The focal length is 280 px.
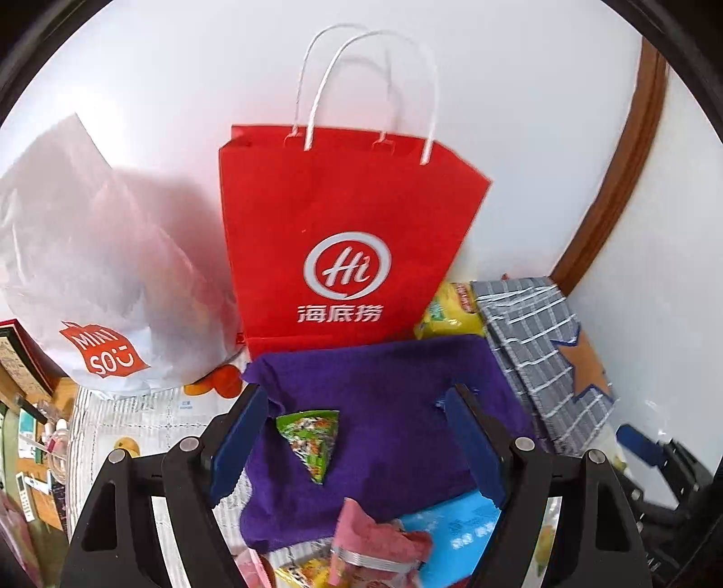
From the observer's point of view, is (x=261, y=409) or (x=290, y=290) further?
(x=290, y=290)

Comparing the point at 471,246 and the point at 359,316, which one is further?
the point at 471,246

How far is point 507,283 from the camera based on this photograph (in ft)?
1.516

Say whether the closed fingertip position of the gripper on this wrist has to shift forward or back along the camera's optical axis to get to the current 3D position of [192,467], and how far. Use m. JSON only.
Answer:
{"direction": "back", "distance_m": 0.071}

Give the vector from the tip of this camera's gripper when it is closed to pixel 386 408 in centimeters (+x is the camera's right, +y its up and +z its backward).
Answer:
(3.8, -8.3, -20.1)

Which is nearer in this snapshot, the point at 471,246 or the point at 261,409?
the point at 261,409

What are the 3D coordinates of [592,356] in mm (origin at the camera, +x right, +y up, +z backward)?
(470, -83, -401)

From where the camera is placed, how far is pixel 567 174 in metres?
0.351

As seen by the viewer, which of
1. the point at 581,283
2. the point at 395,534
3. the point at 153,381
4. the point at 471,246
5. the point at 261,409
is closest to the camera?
the point at 261,409

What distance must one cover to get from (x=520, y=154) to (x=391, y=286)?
0.974 ft

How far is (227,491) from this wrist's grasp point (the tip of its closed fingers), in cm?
7.9

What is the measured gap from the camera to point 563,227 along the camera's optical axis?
1.506 feet

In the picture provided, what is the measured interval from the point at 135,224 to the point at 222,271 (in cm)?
17.2

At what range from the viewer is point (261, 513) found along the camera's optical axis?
194 mm

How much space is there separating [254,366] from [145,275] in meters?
0.163

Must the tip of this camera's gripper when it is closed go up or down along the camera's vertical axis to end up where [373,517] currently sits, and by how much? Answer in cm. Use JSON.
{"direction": "down", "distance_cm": 15.7}

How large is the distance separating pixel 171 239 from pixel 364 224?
20.2 centimetres

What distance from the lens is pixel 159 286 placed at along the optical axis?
205 millimetres

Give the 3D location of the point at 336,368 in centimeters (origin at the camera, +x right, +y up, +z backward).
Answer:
(-2.6, -6.8, -34.8)

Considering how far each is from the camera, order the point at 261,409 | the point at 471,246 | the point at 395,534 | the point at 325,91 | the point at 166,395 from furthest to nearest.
the point at 471,246
the point at 166,395
the point at 325,91
the point at 395,534
the point at 261,409

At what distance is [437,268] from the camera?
0.949ft

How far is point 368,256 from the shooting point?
0.262 metres

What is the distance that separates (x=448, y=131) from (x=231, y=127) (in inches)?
9.85

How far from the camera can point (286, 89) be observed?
7.95 inches

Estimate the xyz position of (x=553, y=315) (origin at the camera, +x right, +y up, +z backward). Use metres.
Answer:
(0.385, -0.002, -0.444)

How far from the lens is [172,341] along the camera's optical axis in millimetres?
234

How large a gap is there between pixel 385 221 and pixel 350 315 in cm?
12.5
